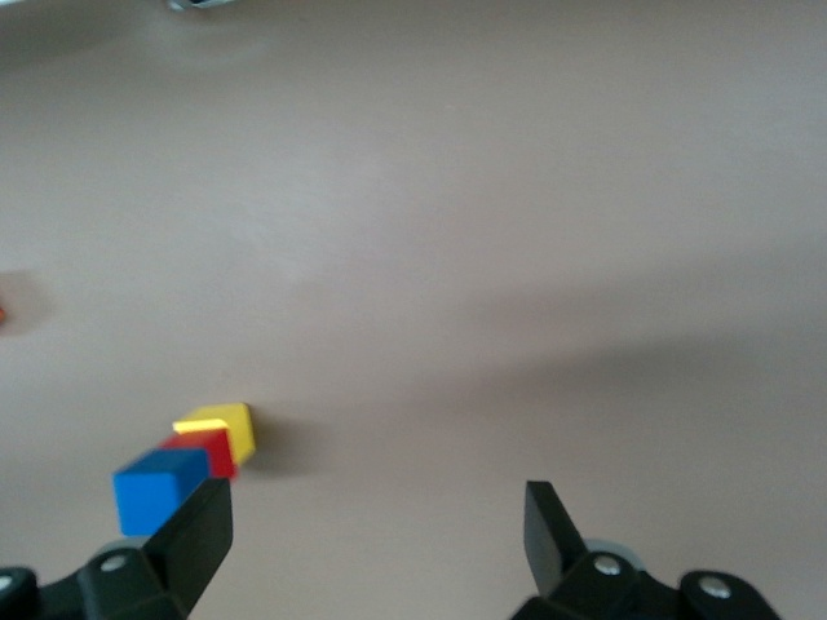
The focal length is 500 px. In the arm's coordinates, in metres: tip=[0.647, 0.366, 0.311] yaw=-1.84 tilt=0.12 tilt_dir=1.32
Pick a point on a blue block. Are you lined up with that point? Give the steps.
Blue block: pixel (153, 485)
Spot straight below the gripper: (442, 336)
Gap right in the image: about -0.198 m
Gap up in the image: about -0.084 m
Image right, in the arm's axes = (cos(yaw), sin(yaw)) = (cos(-1.84), sin(-1.84)) = (-0.266, -0.964)
Image up, in the arm's axes = (-sin(yaw), cos(yaw)) = (0.964, -0.266)
Move = gap right * image right + gap up * image up = -0.198 * (-0.266, -0.964) + (-0.084) * (0.964, -0.266) = (-0.028, 0.213) m
Target = tip + move = (0.647, 0.366) + (-0.028, 0.213) = (0.619, 0.579) m
Distance to move = sqrt((-0.028)^2 + 0.213^2) = 0.215 m
Lined up (within 0.02 m)? 0.215 >= 0.02, so no
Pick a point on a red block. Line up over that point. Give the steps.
Red block: pixel (213, 442)
Spot straight below the gripper: (442, 336)
Gap right in the image: about -0.191 m
Gap up in the image: about -0.080 m
Image right, in the arm's axes = (cos(yaw), sin(yaw)) = (cos(-1.84), sin(-1.84)) = (-0.266, -0.964)
Image up, in the arm's axes = (-sin(yaw), cos(yaw)) = (0.964, -0.266)
Move = gap right * image right + gap up * image up = -0.191 * (-0.266, -0.964) + (-0.080) * (0.964, -0.266) = (-0.026, 0.205) m
Target = tip + move = (0.647, 0.366) + (-0.026, 0.205) = (0.621, 0.571) m
Distance to move = sqrt((-0.026)^2 + 0.205^2) = 0.207 m
Lined up to begin with (within 0.02 m)? 0.207 >= 0.02, so no
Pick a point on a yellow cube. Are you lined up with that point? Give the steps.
Yellow cube: pixel (230, 416)
Spot straight below the gripper: (442, 336)
Gap right in the image: about -0.201 m
Gap up in the image: about -0.074 m
Image right, in the arm's axes = (cos(yaw), sin(yaw)) = (cos(-1.84), sin(-1.84)) = (-0.266, -0.964)
Image up, in the arm's axes = (-sin(yaw), cos(yaw)) = (0.964, -0.266)
Move = gap right * image right + gap up * image up = -0.201 * (-0.266, -0.964) + (-0.074) * (0.964, -0.266) = (-0.018, 0.213) m
Target = tip + move = (0.647, 0.366) + (-0.018, 0.213) = (0.629, 0.579) m
Distance to move = sqrt((-0.018)^2 + 0.213^2) = 0.214 m
Lined up (within 0.02 m)? 0.214 >= 0.02, so no
